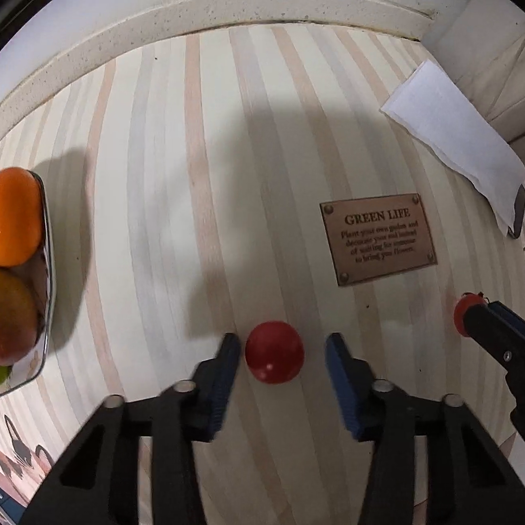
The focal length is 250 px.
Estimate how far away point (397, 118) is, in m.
0.142
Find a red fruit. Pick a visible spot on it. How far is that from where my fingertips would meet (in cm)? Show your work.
Where the fingertips would meet: pixel (280, 338), depth ≈ 13.1 cm
Red fruit: pixel (274, 352), depth ≈ 10.7 cm
Forward = object depth − fingertip depth = 10.7 − 13.1 = -2.4 cm
Right of the fingertips ≈ -0.3 cm
Down from the fingertips ≈ 0.1 cm
Distance = √(forward² + right² + down²) = √((-2.4)² + (-0.3)² + 0.1²) = 2.4 cm
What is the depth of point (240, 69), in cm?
14.1
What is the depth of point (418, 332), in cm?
14.1
